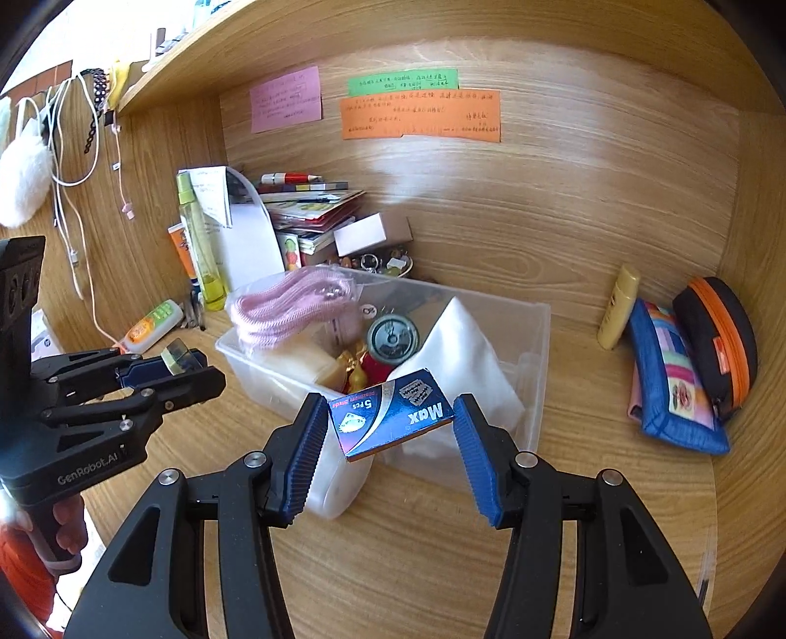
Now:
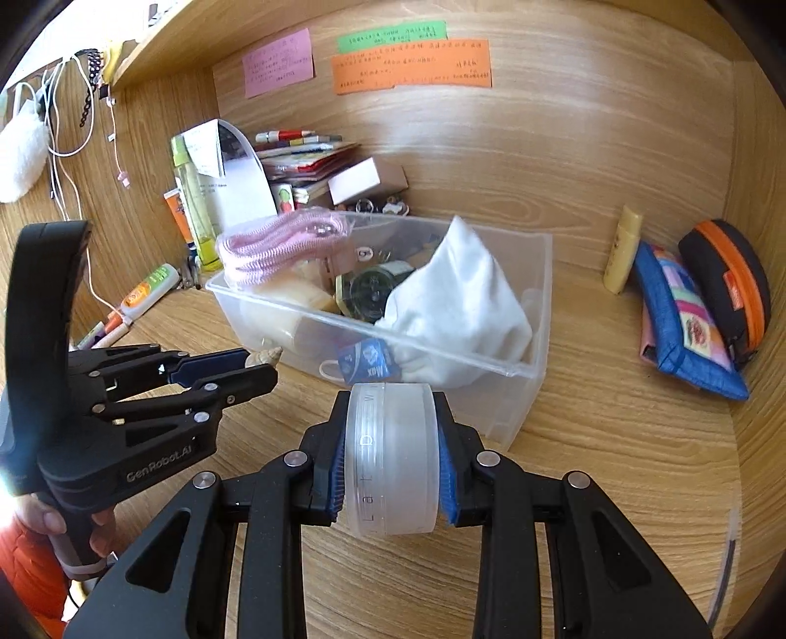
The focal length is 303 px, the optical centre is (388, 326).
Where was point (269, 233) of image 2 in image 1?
[279, 294]
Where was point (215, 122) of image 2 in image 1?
[223, 168]
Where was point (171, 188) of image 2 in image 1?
[175, 222]
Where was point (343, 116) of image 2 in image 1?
[350, 162]
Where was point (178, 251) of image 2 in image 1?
[181, 286]
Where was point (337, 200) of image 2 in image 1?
[342, 253]
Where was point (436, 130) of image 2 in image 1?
[442, 184]
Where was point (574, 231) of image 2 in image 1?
[571, 287]
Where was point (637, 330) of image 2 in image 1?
[627, 387]
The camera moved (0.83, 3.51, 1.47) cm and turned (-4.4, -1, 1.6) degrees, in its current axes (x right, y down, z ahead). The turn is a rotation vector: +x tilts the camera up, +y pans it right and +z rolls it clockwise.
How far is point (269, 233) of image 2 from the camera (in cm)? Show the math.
In image 1: (279, 294)
Lens distortion: too large to triangulate
Depth ≈ 24.1 cm
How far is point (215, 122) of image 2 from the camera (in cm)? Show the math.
In image 1: (223, 168)
Lens distortion: too large to triangulate
Depth ≈ 21.8 cm
